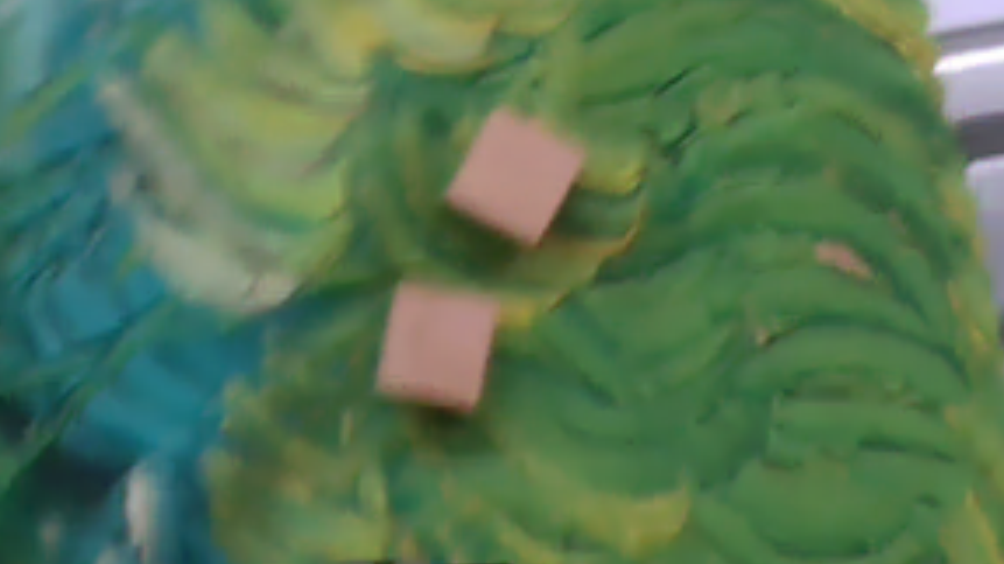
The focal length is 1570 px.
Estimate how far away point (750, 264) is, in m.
0.33
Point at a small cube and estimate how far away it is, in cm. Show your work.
Pixel: (508, 190)
Edges: (490, 227), (540, 127)
Size in the image = √((540 − 490)² + (227 − 127)²) = 112 px
Physical size ≈ 2.2 cm
Distance from the camera = focal length × physical size / size in the image = 1570 × 2.2 / 112 = 30.8 cm
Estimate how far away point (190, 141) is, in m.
0.33
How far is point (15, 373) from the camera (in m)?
0.32
